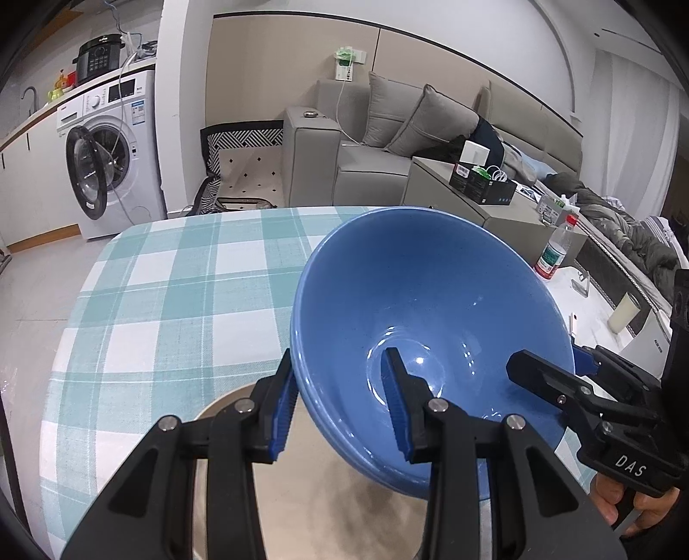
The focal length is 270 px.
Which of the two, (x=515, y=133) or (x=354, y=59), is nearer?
(x=354, y=59)

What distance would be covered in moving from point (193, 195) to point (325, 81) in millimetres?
1014

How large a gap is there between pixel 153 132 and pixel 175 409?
126.2 centimetres

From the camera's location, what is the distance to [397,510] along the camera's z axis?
0.15 metres

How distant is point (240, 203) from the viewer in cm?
141.0

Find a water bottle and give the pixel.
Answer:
[556,250]

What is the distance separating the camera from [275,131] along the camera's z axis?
4.730ft

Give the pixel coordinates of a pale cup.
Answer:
(622,312)

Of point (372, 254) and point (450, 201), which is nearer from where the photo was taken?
point (372, 254)

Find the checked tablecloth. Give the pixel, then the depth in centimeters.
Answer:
(172, 302), 29.6 centimeters

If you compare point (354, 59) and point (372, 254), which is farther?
point (354, 59)

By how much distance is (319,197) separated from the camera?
3.553ft

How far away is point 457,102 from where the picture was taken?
1.06 metres

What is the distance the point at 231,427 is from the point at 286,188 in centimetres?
123.2

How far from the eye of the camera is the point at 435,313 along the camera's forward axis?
0.19 meters

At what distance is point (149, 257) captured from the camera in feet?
1.15

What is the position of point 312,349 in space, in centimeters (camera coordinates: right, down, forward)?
(-1.3, 2.7, 11.0)

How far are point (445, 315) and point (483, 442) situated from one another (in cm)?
13.5

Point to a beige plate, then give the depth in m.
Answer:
[310,496], 0.164 m

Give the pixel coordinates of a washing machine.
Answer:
(108, 160)

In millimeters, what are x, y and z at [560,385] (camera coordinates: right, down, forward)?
(111, 51, 94)

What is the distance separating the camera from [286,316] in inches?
12.31
